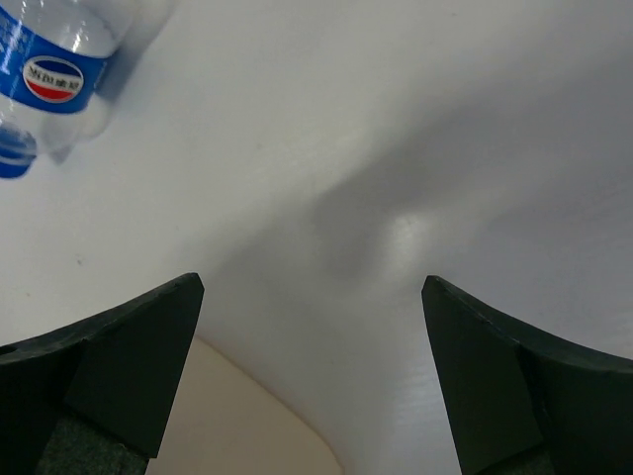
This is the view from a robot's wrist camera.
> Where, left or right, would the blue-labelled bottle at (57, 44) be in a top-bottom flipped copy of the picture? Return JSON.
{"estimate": "left"}
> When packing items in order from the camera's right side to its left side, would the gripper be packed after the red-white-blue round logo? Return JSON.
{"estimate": "no"}
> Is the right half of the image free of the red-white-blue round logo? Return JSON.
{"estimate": "yes"}
